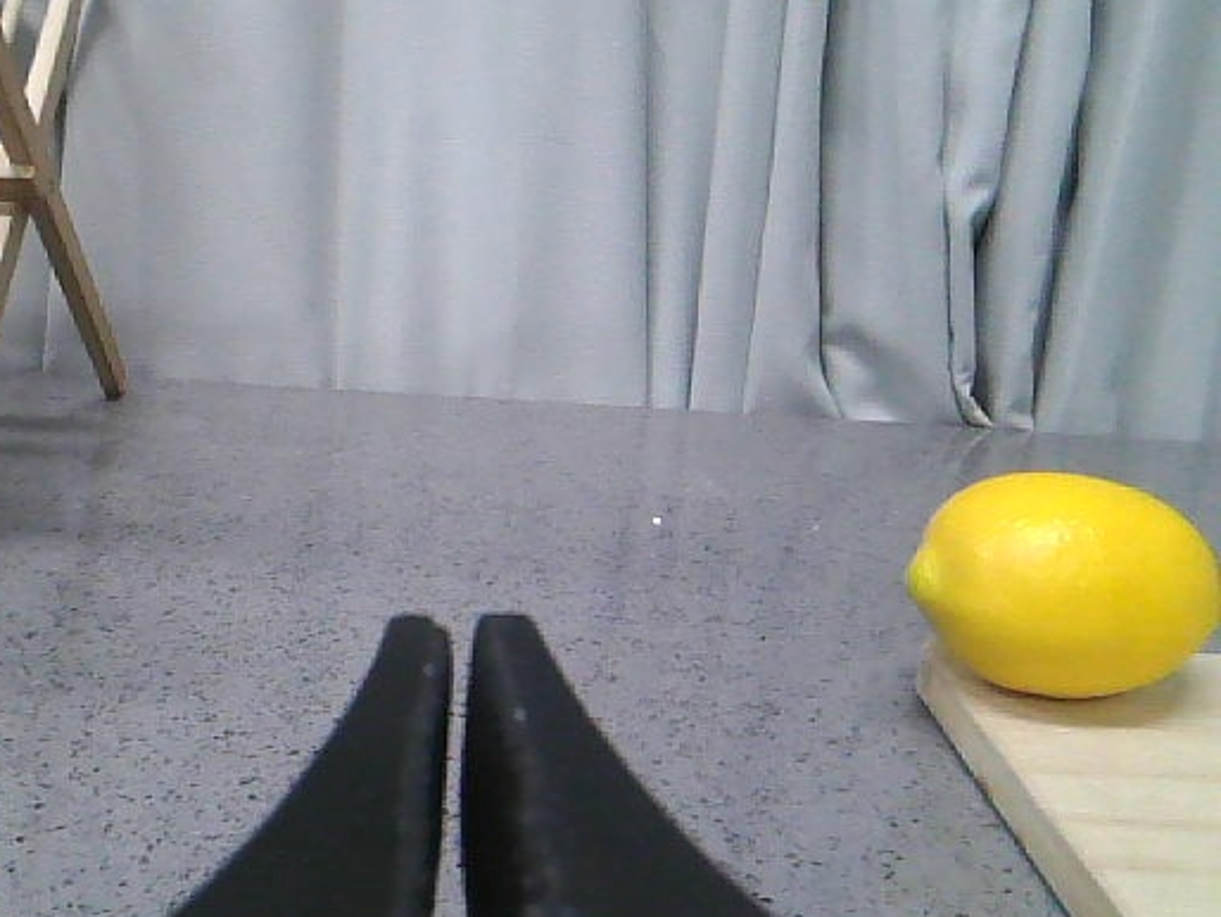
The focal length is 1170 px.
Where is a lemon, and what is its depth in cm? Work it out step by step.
Location: (1070, 585)
Endpoints: (1064, 473), (1064, 697)
Span in the image = 697 - 473 = 224 px
Actual span: about 6.3 cm
Distance from the camera = focal length * actual span / span in the image = 1170 * 6.3 / 224 = 32.9 cm
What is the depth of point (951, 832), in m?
0.312
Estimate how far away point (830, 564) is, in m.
0.491
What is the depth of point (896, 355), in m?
0.710
